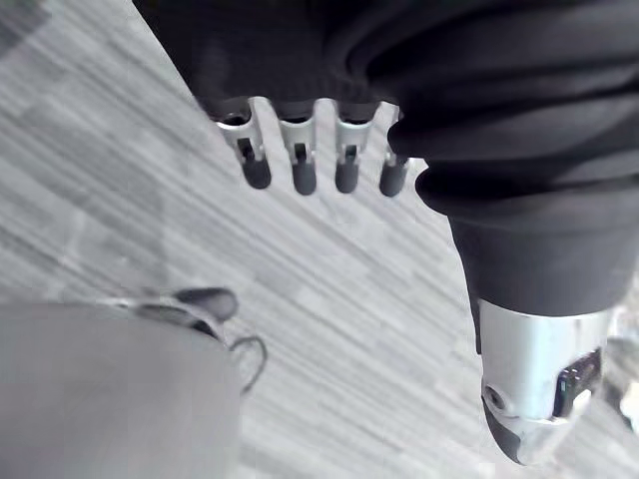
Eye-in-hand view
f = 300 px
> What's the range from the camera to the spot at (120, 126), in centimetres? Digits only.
50.8
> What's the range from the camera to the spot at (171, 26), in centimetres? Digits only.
7.0
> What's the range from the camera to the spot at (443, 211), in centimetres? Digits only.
7.0
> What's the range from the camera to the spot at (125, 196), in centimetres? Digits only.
50.6
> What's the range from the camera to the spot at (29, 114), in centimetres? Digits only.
46.8
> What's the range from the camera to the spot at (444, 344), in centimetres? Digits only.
68.8
